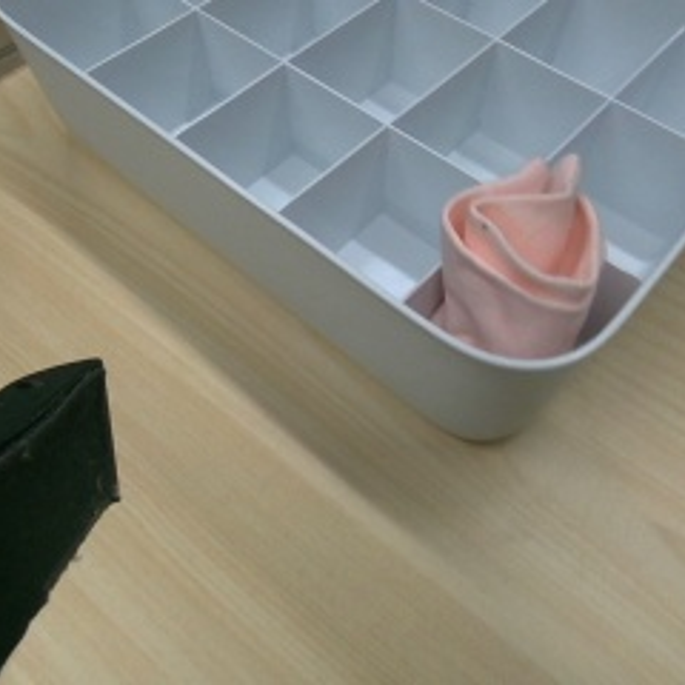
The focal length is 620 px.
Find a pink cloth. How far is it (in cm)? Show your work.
Pixel: (520, 221)
Edge pixels: (443, 247), (600, 261)
Apparent size = √((600 − 443)² + (261 − 247)²) = 158 px
Actual size ≈ 4.7 cm
Distance from the camera = focal length × actual size ÷ apparent size = 620 × 4.7 ÷ 158 = 18.4 cm
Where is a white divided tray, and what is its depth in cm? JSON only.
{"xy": [298, 118], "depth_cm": 30.0}
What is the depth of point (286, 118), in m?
0.301
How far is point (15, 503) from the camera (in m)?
0.065
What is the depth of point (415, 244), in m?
0.298
